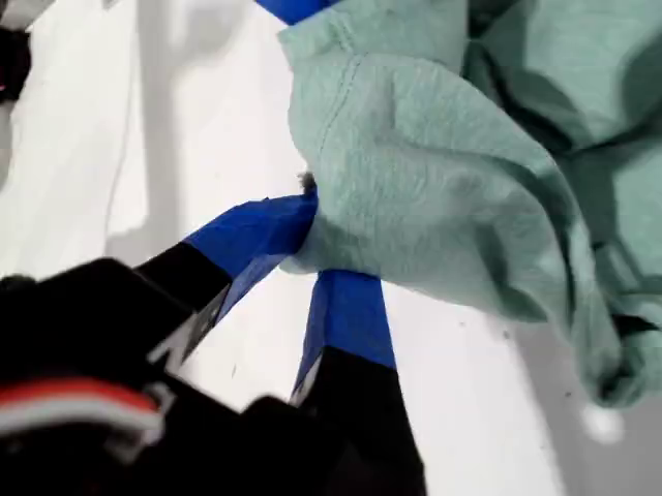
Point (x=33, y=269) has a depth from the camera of 0.673 m.
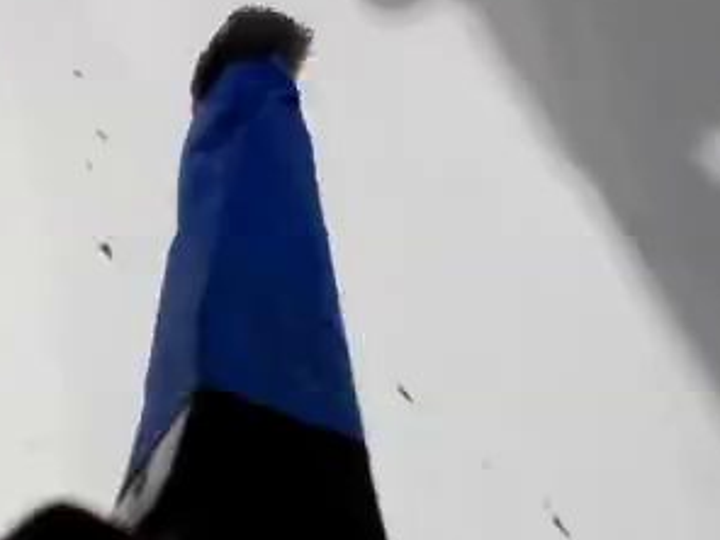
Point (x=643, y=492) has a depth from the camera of 0.254 m.
